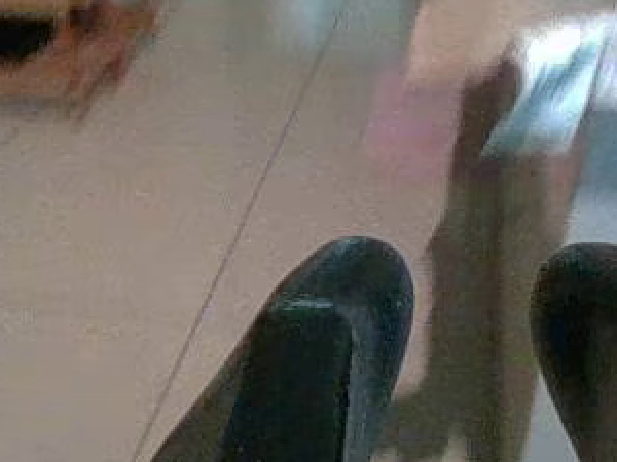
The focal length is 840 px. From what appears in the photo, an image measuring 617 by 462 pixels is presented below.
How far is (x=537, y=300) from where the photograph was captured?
0.102 m

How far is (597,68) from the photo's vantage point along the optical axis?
0.444m

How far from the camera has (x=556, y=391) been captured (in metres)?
0.098

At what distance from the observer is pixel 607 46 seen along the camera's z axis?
44.8 centimetres

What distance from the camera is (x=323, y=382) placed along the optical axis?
0.231ft

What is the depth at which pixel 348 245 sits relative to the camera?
0.106 metres

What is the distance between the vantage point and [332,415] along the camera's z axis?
6.7cm
